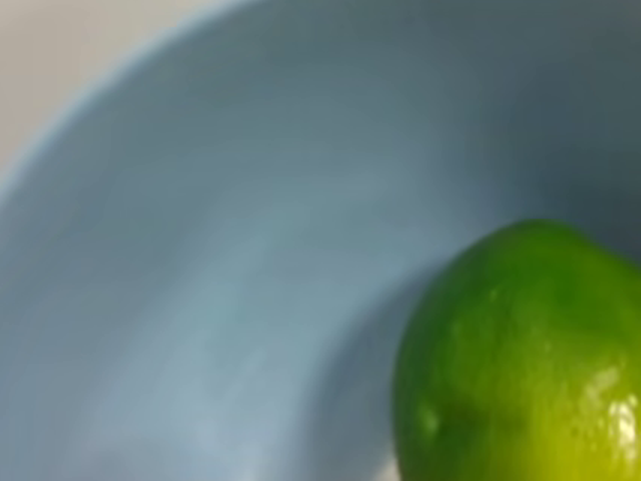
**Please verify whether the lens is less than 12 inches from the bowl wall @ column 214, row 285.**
Yes.

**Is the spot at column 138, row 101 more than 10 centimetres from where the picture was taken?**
Yes.

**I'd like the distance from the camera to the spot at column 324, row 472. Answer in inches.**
9.3 inches.

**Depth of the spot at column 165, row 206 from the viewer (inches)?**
8.9 inches.

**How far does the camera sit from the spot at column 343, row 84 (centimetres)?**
22.2 centimetres.

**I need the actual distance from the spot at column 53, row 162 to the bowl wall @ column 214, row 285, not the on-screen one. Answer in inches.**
2.6 inches.

